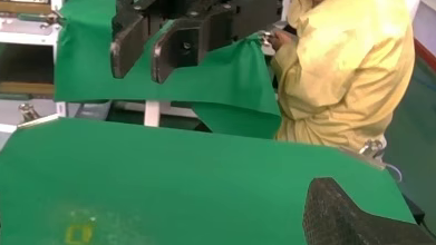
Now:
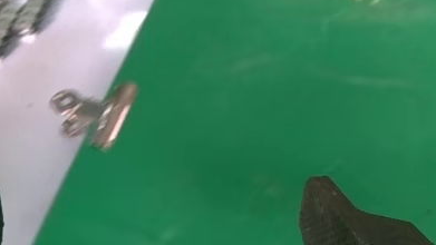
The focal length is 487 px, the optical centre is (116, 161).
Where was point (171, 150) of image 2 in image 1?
out of view
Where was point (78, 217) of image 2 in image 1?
out of view
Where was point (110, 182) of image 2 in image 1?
out of view
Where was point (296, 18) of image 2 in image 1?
out of view
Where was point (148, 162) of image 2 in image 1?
out of view
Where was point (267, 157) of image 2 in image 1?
out of view
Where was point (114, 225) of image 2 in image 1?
out of view
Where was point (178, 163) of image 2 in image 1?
out of view
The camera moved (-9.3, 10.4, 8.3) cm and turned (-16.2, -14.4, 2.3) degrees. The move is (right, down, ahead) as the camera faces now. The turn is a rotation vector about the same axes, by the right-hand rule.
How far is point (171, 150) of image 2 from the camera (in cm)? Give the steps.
Same point in image 1: out of view, so can't triangulate
Estimated depth ≈ 35.4 cm
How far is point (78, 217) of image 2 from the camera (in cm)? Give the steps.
Same point in image 1: out of view, so can't triangulate
Estimated depth ≈ 33.4 cm
